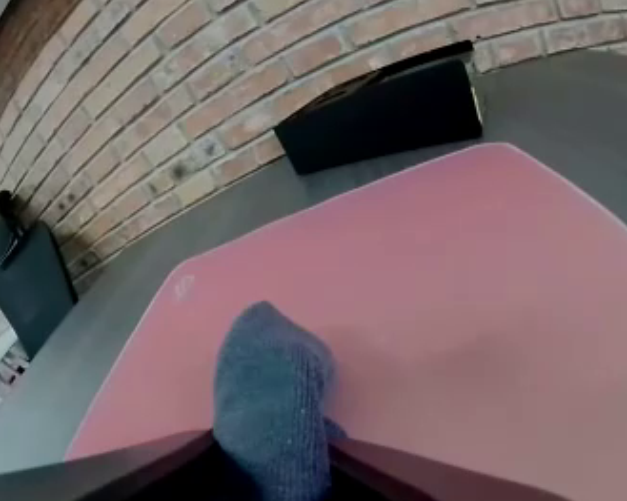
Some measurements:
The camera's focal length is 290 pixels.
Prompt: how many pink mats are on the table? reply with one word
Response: one

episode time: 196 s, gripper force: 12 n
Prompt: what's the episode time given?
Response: 196 s

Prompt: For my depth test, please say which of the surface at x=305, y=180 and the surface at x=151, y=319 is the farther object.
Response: the surface at x=305, y=180

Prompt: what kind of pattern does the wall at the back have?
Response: brickwork with mortar lines

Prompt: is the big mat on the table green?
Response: no, it's pink

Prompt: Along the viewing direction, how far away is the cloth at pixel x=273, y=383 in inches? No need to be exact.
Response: 3 inches

